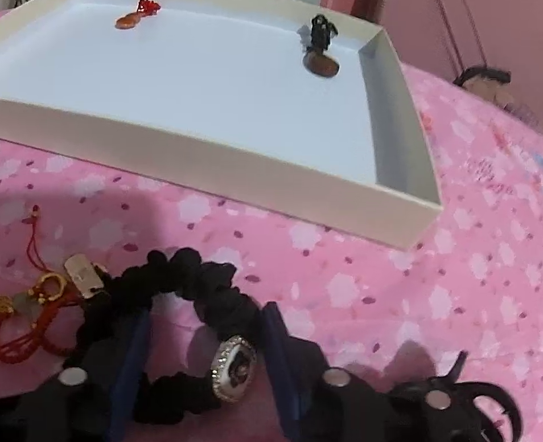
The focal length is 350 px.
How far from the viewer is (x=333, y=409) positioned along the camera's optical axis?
0.071 m

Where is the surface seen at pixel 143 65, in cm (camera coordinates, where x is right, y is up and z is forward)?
(-8.9, 11.4, 22.5)

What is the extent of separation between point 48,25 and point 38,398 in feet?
1.123

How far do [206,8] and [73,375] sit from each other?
0.341 metres

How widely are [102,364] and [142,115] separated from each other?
6.21 inches

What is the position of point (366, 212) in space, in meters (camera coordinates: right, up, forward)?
(0.043, 0.004, 0.154)

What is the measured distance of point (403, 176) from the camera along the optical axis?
0.189 m

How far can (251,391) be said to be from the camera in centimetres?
11.3

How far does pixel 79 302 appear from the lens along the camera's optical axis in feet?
0.375

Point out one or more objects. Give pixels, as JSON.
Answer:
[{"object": "black ruffled band", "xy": [202, 284]}]

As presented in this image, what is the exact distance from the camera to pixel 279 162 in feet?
0.464

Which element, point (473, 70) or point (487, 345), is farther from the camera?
point (473, 70)

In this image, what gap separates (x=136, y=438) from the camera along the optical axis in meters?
0.092

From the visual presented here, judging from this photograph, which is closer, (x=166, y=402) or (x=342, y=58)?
(x=166, y=402)

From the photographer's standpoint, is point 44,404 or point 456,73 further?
point 456,73

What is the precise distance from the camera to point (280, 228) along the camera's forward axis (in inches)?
6.36

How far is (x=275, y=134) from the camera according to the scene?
0.668ft
